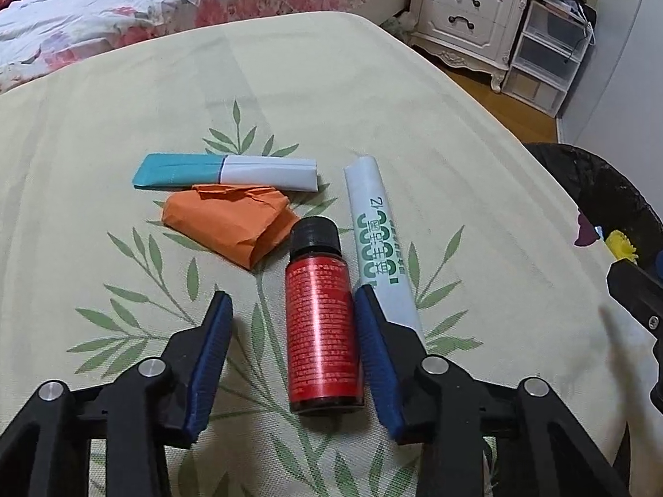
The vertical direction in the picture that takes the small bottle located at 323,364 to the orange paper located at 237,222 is up.
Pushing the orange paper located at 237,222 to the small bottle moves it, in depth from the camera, closer
